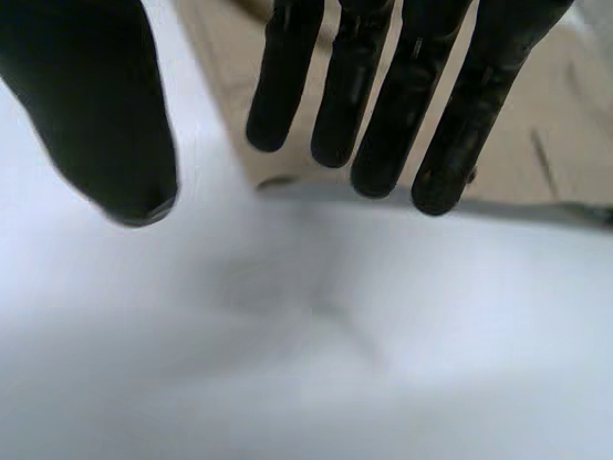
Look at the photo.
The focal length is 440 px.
> The surface at [329, 347] and the surface at [141, 332]: which is further from the camera?
the surface at [329, 347]
> How far does the camera sit from the surface at [221, 295] (mm)?
approx. 194 mm
> Which object, the surface at [149, 383] or the surface at [391, 453], has more distance to the camera?
the surface at [391, 453]
> Distance between the surface at [141, 332] and the surface at [59, 432] please
Measure in mm.
approx. 42 mm
> Give an estimate of the distance between the surface at [391, 453] and the surface at [6, 422]. Measure in mm.
approx. 154 mm
